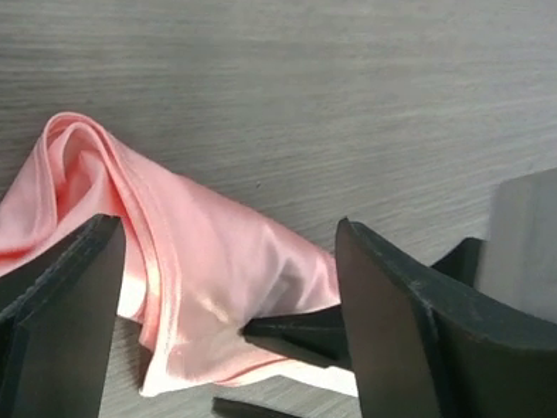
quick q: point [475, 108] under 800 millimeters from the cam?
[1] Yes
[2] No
[1]
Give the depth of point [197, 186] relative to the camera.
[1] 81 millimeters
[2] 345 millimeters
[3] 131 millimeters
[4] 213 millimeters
[4]
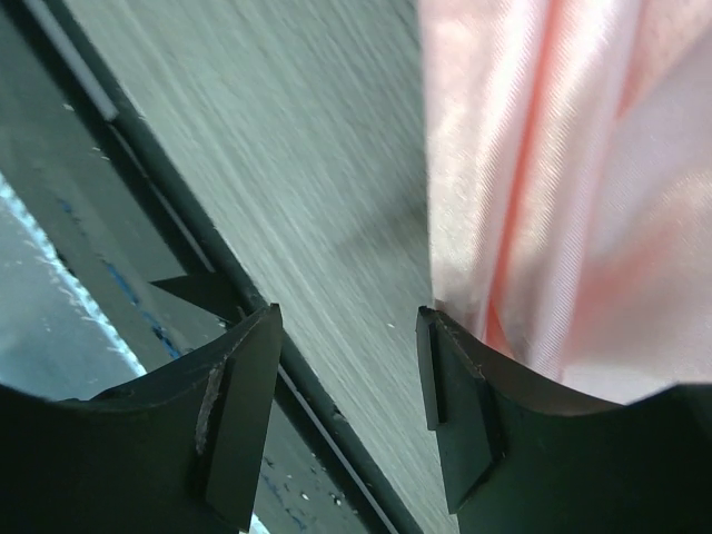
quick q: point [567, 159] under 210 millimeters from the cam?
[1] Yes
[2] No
[1]
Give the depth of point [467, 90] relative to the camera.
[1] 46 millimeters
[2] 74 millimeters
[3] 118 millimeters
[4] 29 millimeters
[3]
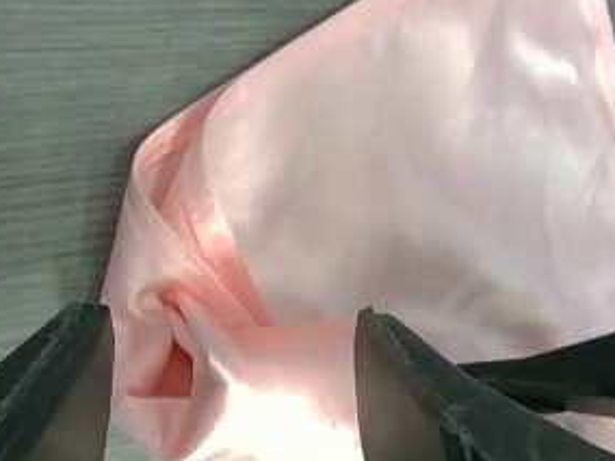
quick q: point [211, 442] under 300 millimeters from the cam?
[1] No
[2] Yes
[2]
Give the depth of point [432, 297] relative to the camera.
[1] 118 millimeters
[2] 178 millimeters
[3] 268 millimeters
[3]
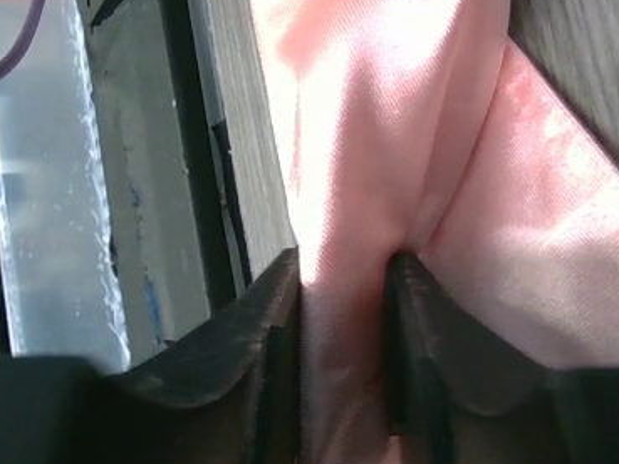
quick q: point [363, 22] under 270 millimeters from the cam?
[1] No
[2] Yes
[2]
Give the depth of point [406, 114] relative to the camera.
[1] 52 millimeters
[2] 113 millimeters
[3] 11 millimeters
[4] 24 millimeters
[2]
